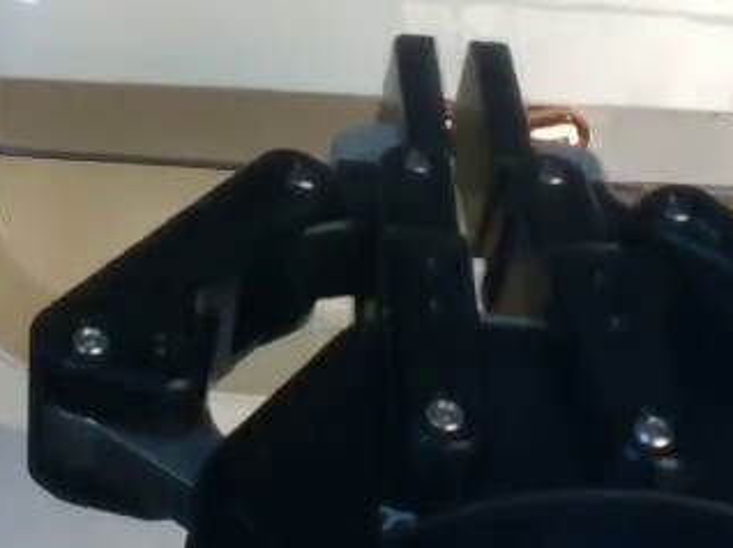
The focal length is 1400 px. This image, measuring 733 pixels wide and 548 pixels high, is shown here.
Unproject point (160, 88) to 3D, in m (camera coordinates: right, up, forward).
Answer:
(-0.048, 0.044, 0.328)

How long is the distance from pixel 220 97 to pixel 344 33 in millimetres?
33

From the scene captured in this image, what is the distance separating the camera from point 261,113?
33.1 centimetres

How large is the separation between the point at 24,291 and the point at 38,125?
10.04 inches

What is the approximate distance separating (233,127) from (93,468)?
181mm

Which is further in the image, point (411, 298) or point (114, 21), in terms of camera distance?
point (114, 21)

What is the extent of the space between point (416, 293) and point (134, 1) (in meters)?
0.198

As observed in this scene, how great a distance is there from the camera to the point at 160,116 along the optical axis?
0.328 metres

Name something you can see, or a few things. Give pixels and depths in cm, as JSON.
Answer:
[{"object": "handle", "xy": [556, 120], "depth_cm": 33.3}]

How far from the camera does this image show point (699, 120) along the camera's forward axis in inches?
13.83

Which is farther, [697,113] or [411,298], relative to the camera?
[697,113]

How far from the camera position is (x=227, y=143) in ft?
1.081

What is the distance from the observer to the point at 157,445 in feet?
0.507

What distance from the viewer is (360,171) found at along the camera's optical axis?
0.190m

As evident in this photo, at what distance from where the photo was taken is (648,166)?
1.142ft

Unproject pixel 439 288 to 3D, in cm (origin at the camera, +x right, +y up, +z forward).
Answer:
(0.8, -0.2, 15.5)

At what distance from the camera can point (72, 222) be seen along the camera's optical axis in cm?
58.9
